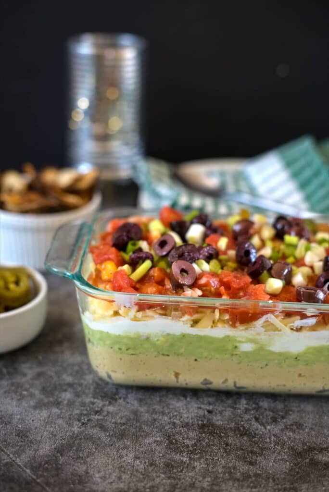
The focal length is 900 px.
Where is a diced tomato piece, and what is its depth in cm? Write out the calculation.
Location: (106, 253)
Endpoints: (89, 248), (123, 262)
Size in pixels = √((123 − 89)² + (262 − 248)²) = 37 px
Real size ≈ 2.2 cm
Distance = focal length × real size ÷ size in pixels = 900 × 2.2 ÷ 37 = 53.5 cm
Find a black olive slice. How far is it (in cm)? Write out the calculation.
Location: (126, 234)
Endpoints: (111, 244), (139, 226)
Size in pixels = √((139 − 111)² + (244 − 226)²) = 33 px
Real size ≈ 2.1 cm
Distance = focal length × real size ÷ size in pixels = 900 × 2.1 ÷ 33 = 57.3 cm
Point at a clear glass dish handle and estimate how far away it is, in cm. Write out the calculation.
Location: (67, 249)
Endpoints: (57, 274), (79, 220)
Size in pixels = √((79 − 57)² + (274 − 220)²) = 58 px
Real size ≈ 3.6 cm
Distance = focal length × real size ÷ size in pixels = 900 × 3.6 ÷ 58 = 55.9 cm
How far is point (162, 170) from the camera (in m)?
0.772
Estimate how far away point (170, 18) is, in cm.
80.6
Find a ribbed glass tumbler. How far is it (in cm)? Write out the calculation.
Location: (106, 102)
Endpoints: (106, 34), (106, 178)
Size in pixels = 178 − 34 = 144 px
Real size ≈ 12.6 cm
Distance = focal length × real size ÷ size in pixels = 900 × 12.6 ÷ 144 = 78.8 cm
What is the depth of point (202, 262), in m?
0.540
